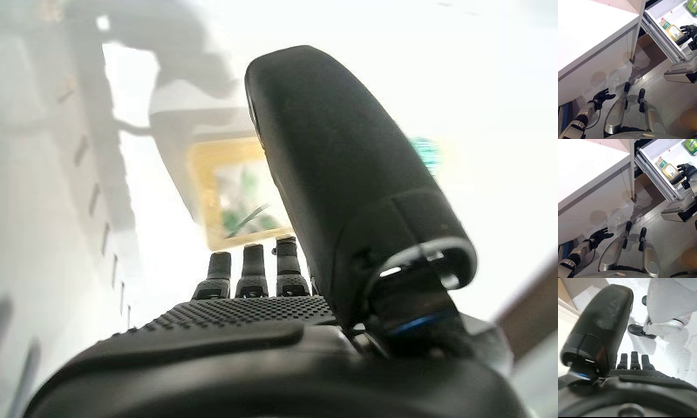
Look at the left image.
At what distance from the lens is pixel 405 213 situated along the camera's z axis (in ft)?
0.145

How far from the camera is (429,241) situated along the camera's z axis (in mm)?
43

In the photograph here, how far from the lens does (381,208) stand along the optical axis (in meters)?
0.045
